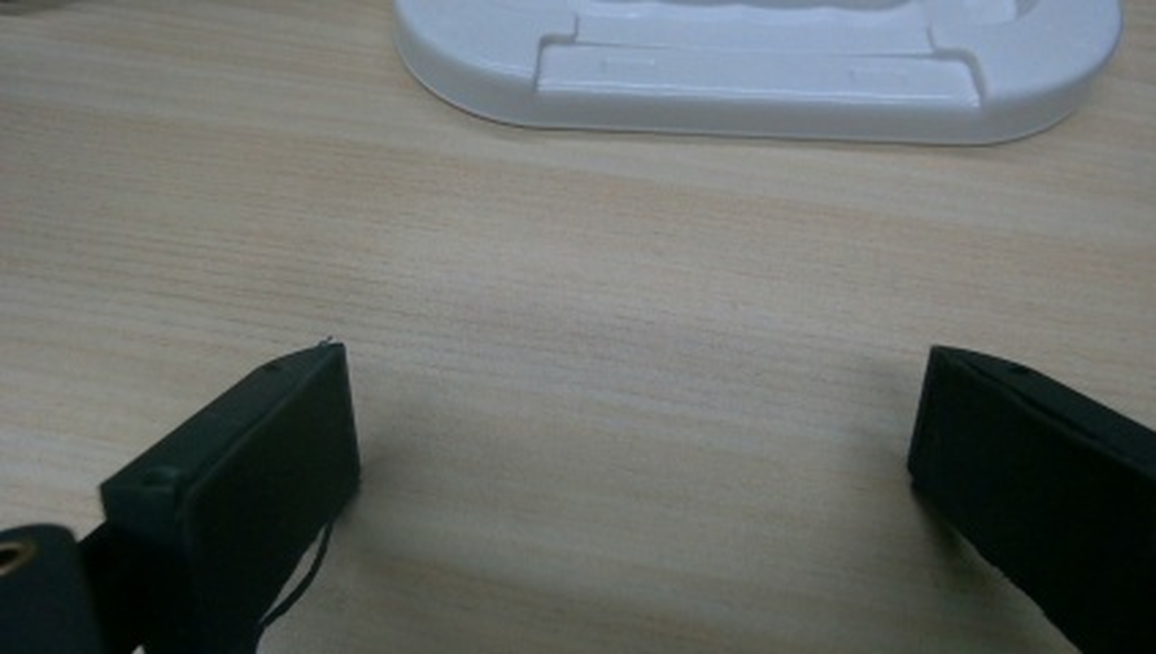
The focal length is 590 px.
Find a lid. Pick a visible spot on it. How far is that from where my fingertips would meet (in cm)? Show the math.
Where the fingertips would meet: at (623, 361), depth: about 11.2 cm
Lid: at (762, 53), depth: about 13.0 cm
Ahead = object depth - fingertip depth = 13.0 - 11.2 = 1.8 cm
Right of the fingertips: about 3.2 cm
Down from the fingertips: about -6.7 cm
Distance = sqrt(ahead^2 + right^2 + down^2) = sqrt(1.8^2 + 3.2^2 + (-6.7)^2) = 7.6 cm
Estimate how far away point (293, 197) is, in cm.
12.5
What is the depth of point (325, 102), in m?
0.138
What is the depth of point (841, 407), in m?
0.103
